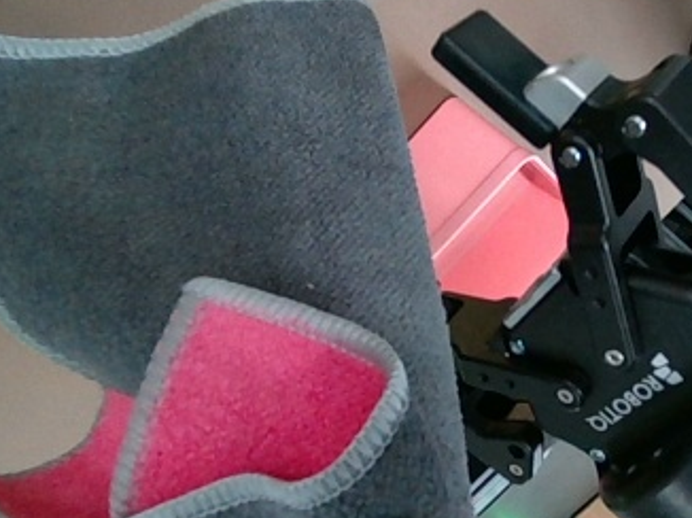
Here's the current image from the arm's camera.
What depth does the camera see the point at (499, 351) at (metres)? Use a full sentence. The point at (499, 351) has a depth from the camera of 0.289 metres.
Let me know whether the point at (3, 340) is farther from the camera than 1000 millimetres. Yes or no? no
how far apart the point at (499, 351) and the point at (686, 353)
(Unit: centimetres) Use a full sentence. The real-world distance between the point at (499, 351) and the point at (686, 353) is approximately 6.8 centimetres.
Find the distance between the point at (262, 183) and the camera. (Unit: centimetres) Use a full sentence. The estimated depth of the point at (262, 183) from the camera is 17.8 centimetres.
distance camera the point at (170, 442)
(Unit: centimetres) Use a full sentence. The distance between the lens and the point at (170, 442) is 16.6 centimetres.
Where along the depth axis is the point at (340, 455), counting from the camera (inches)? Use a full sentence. From where the picture was taken, the point at (340, 455) is about 6.1 inches away.
